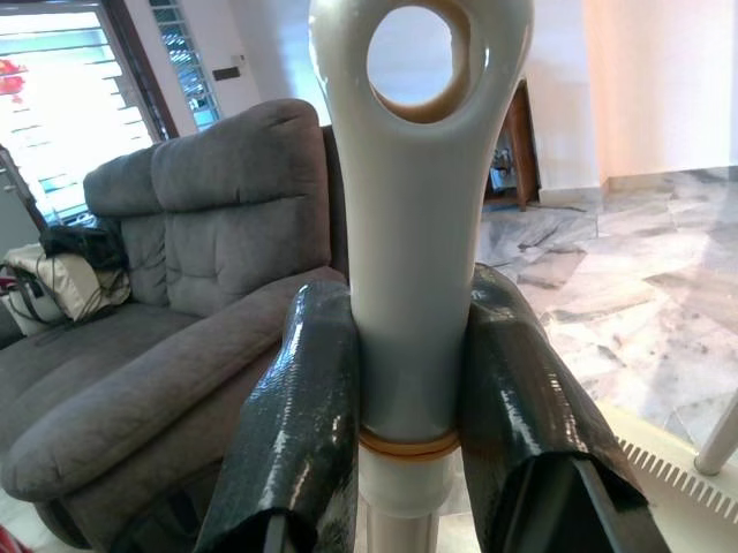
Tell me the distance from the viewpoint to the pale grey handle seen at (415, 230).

approx. 0.067 meters

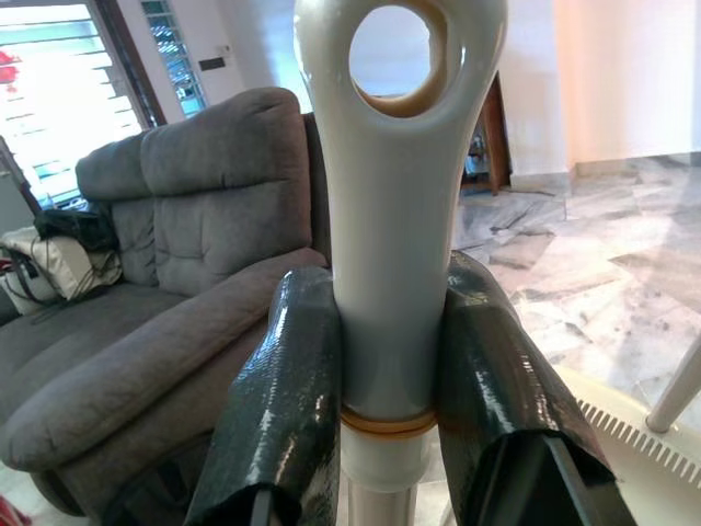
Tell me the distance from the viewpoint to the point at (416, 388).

approx. 0.083 meters

